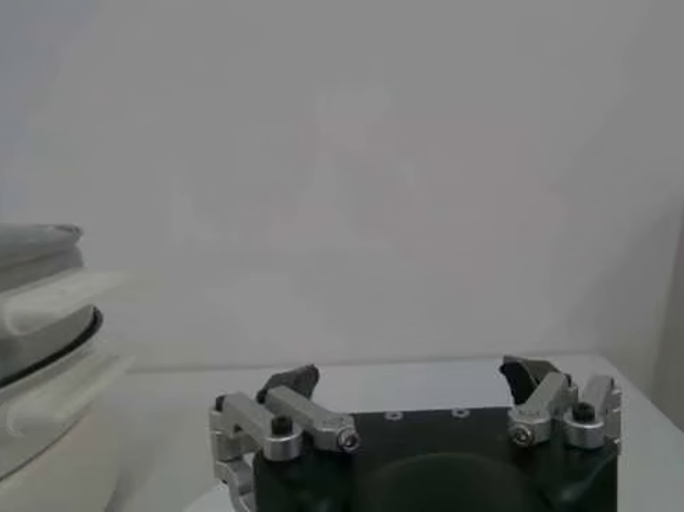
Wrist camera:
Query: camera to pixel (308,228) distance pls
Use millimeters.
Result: about 597 mm
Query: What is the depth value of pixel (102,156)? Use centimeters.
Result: about 60.0 cm
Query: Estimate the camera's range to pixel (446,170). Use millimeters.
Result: about 565 mm
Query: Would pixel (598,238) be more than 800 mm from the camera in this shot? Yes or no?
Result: no
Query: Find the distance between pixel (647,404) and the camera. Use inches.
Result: about 18.1 in
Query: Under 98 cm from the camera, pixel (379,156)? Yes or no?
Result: yes
